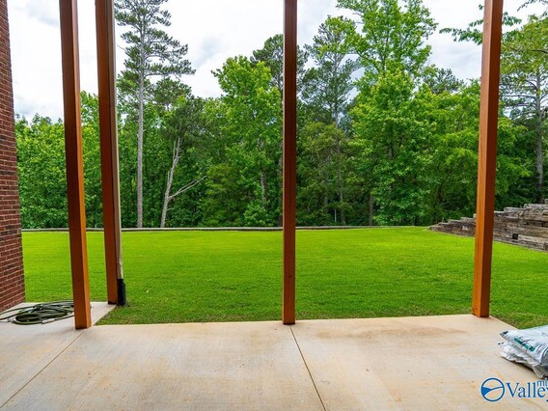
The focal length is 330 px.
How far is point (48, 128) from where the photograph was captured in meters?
19.6

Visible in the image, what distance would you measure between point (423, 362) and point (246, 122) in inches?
667

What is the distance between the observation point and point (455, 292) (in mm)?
3868

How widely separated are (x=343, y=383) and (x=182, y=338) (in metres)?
1.28

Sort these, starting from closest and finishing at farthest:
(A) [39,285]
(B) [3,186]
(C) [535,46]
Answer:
(B) [3,186] < (A) [39,285] < (C) [535,46]

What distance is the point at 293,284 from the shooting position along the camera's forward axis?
2799 millimetres

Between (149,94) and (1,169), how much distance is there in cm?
1642

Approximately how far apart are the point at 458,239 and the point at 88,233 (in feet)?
33.7

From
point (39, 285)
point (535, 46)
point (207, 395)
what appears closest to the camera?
point (207, 395)

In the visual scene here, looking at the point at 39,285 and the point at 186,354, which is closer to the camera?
the point at 186,354

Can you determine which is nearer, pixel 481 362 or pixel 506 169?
pixel 481 362

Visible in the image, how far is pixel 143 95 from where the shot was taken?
1757 centimetres

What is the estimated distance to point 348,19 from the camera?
17.4m

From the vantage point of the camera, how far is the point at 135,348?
2400 mm

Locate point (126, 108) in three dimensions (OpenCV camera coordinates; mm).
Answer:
(-8257, -5438, 18471)

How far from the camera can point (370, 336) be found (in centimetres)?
263

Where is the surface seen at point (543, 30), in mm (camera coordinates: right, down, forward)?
(6273, -4082, 7940)

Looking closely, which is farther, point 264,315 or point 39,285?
point 39,285

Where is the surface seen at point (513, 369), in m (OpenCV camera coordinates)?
(1.52, 1.04, 2.16)

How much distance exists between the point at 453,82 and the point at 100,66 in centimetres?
2175

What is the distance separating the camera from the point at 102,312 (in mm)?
3178

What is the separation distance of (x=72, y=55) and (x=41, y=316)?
2.29 meters

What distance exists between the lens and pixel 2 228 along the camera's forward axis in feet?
10.4
